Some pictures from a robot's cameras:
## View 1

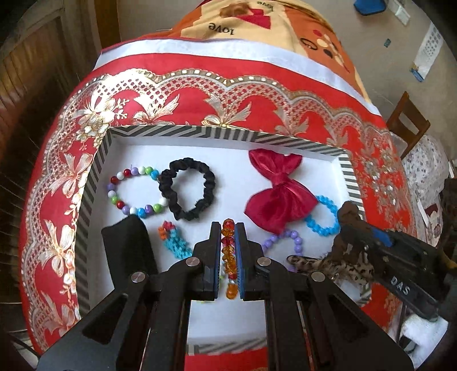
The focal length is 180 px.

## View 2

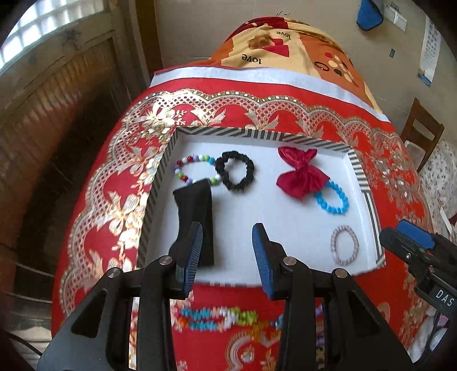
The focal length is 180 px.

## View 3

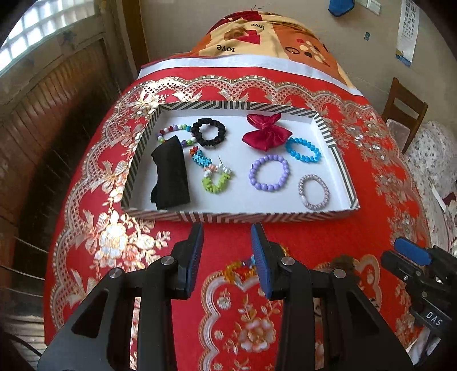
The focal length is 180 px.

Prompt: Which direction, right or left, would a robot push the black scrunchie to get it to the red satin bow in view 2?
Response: Right

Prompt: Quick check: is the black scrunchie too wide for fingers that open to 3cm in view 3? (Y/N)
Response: Y

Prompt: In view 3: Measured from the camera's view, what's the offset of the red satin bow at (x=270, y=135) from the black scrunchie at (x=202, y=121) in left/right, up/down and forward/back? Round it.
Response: Right: 12cm, down: 3cm and back: 2cm

